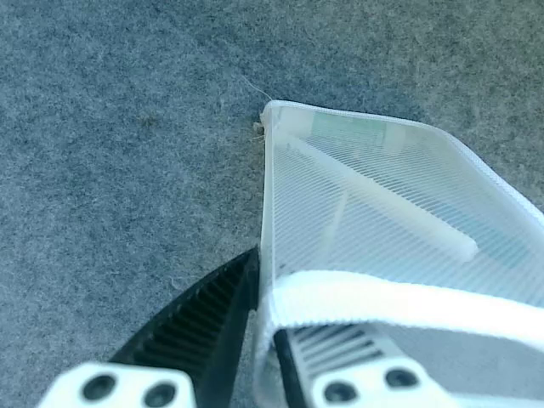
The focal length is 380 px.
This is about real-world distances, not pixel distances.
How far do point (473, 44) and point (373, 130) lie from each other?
0.10 meters

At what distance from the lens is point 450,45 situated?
0.899 feet

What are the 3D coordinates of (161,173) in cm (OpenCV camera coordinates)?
(-7.7, -2.3, 26.7)

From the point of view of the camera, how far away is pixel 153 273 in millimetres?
266

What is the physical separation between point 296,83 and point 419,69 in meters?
0.09

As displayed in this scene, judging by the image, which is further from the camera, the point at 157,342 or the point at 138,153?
the point at 138,153

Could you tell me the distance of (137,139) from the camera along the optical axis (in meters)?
0.27

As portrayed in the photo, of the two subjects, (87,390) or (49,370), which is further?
(49,370)

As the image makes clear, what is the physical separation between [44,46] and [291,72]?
17.1 centimetres

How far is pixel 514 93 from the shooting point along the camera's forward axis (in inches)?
10.86

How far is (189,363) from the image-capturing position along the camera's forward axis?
3.24 inches

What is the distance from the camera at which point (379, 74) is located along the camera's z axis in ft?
0.89

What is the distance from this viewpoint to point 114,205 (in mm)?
265

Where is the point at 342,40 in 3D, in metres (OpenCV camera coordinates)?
(0.049, -0.117, 0.271)

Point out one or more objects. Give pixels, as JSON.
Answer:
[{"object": "pouch", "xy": [374, 213]}]

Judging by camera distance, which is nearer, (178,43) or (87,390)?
(87,390)

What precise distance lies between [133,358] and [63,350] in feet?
0.74

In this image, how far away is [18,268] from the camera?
263 mm
